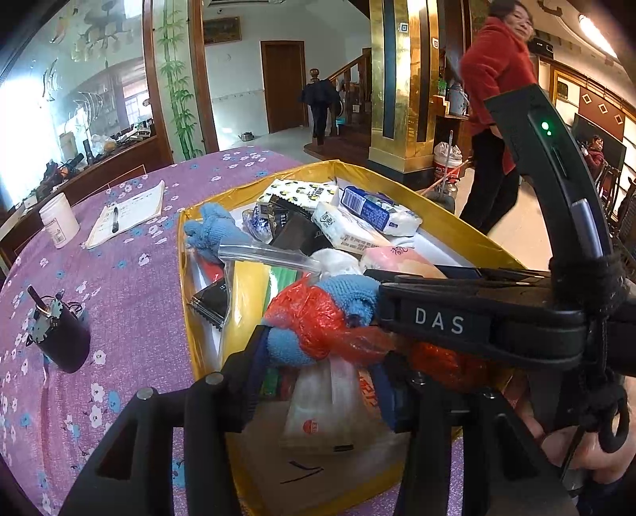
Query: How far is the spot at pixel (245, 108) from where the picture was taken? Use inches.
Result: About 147.8 inches
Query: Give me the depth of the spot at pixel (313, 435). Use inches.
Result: About 4.1 inches
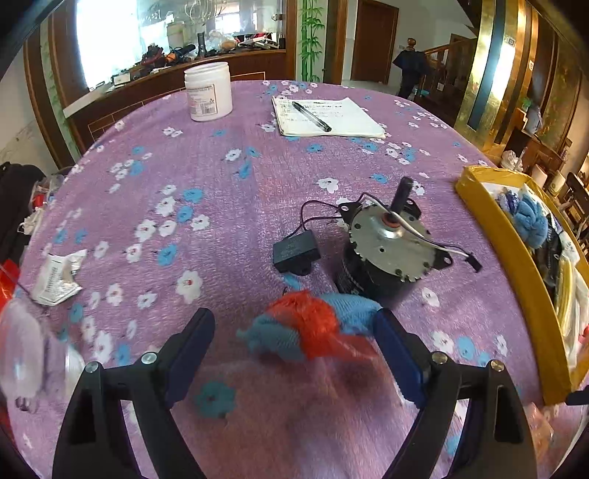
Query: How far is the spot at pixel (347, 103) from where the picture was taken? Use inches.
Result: About 15.9 inches
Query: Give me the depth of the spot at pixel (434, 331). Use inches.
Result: About 5.4 inches
